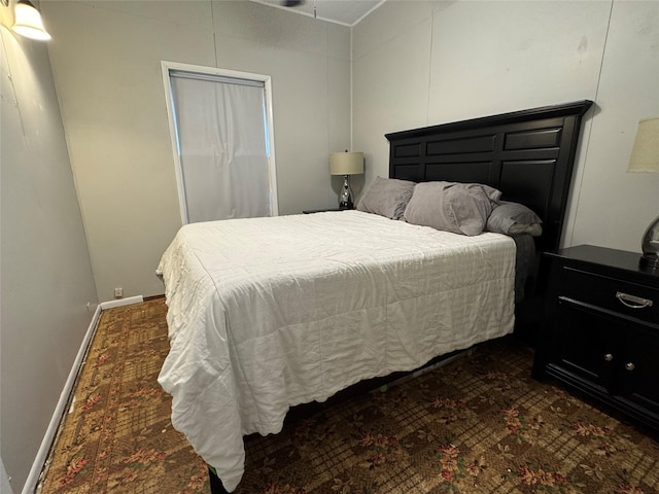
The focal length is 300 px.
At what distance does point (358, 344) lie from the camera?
133 cm

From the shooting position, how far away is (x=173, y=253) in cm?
204

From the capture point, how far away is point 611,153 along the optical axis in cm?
174

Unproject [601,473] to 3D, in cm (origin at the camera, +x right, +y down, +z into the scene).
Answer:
(110, 92, 121)

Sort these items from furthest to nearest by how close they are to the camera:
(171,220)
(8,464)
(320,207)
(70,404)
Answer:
(320,207) → (171,220) → (70,404) → (8,464)

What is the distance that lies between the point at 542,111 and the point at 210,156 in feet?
9.56

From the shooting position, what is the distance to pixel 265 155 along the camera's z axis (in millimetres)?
3469

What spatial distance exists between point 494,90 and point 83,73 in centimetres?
334

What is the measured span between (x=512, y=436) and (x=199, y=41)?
3.86 meters

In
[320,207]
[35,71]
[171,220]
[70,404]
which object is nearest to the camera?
[70,404]

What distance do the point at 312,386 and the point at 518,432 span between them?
102 centimetres

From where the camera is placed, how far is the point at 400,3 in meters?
2.94

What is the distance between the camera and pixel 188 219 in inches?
126

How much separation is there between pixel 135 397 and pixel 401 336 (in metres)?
1.53

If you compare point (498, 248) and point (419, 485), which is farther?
point (498, 248)

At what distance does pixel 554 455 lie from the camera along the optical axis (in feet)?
4.26

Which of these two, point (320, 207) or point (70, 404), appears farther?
point (320, 207)

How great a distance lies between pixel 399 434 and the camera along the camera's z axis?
1416 mm

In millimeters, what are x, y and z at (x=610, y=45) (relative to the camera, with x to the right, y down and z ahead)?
(1571, -1127, 1682)

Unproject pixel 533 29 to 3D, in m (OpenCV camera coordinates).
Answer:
(1.36, -1.45, 2.00)

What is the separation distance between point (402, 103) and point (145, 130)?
8.24ft

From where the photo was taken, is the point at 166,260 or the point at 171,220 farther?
the point at 171,220

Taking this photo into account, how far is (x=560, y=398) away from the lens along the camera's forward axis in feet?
5.35
